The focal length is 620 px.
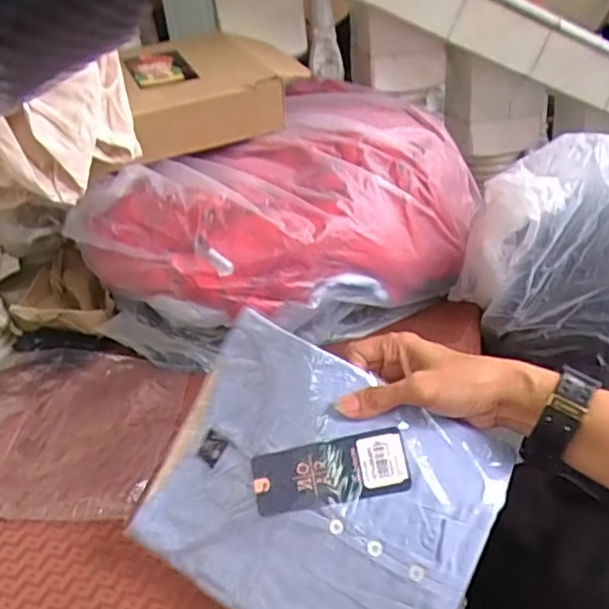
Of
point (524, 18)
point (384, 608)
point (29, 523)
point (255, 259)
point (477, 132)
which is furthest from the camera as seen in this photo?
point (477, 132)

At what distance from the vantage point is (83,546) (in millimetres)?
582

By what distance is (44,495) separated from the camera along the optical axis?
2.099ft

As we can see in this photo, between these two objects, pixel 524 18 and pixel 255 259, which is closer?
pixel 255 259

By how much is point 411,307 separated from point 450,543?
44.7 cm

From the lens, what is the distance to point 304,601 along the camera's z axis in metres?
0.451

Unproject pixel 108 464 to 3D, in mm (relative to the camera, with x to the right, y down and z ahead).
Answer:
(-211, 172, 669)

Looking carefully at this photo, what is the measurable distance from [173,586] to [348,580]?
177 mm

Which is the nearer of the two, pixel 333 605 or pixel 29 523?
pixel 333 605

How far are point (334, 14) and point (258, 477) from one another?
1.932 metres

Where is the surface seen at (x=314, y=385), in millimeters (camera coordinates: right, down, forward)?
(8, 62, 480)

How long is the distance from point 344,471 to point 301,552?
6.7 cm

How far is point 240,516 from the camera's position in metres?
0.483

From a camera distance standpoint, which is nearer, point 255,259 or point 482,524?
point 482,524

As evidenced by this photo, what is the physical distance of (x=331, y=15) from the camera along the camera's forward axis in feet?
6.807

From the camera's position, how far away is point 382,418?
0.465 metres

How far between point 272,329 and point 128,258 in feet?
1.003

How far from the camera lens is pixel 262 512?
47.5 cm

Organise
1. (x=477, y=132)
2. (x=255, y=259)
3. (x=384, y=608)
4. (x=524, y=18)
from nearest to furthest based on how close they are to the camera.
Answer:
(x=384, y=608), (x=255, y=259), (x=524, y=18), (x=477, y=132)

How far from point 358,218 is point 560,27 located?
54.3cm

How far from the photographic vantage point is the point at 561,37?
98.7cm

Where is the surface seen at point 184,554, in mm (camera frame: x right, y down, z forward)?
(-97, 203, 504)

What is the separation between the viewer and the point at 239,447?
49.8 centimetres
